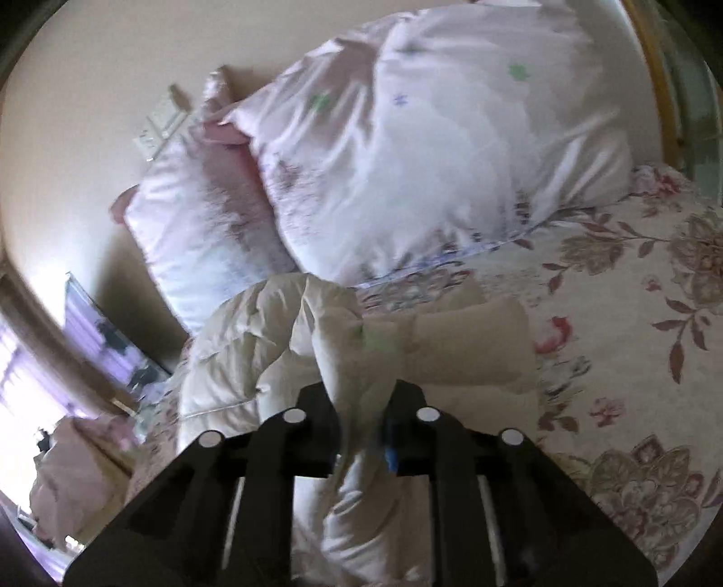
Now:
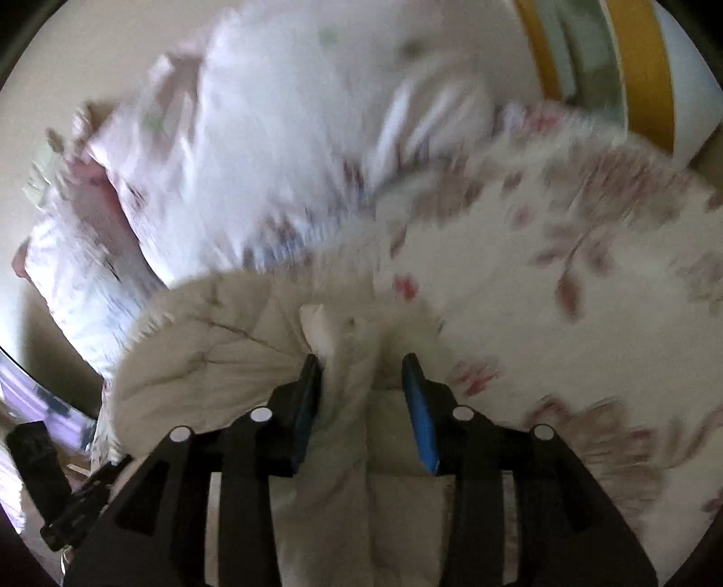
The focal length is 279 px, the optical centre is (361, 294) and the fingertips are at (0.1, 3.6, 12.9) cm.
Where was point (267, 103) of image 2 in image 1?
[459, 118]
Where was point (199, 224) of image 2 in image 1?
[363, 217]
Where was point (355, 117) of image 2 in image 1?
[535, 154]
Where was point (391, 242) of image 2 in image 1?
[547, 281]
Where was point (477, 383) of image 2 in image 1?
[608, 418]
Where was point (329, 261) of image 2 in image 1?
[484, 285]
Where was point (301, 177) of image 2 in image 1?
[480, 198]
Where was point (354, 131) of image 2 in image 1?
[533, 168]
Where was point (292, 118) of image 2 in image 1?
[483, 141]
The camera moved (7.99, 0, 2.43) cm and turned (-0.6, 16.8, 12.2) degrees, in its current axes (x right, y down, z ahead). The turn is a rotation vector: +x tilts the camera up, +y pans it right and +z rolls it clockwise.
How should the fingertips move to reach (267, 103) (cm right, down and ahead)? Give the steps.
In image 1: (459, 118)
Lens distortion: too large to triangulate
Estimated depth: about 20.4 cm
Right of the camera: about -8.8 cm
Down from the camera: about -17.9 cm
Offset = (right, down, depth) - fingertips = (-8.8, -17.9, 20.4) - (0.1, 3.6, 12.9) = (-8.9, -21.5, 7.5) cm
Would closing now pinch that exact spot? no
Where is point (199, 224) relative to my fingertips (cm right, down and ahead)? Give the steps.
In image 1: (363, 217)
Lens distortion: too large to triangulate
Estimated depth: about 27.6 cm
Right of the camera: about -18.9 cm
Down from the camera: about -8.1 cm
Offset = (right, down, depth) - fingertips = (-18.9, -8.1, 27.6) - (0.1, 3.6, 12.9) = (-19.0, -11.7, 14.7) cm
Would closing now pinch that exact spot? no
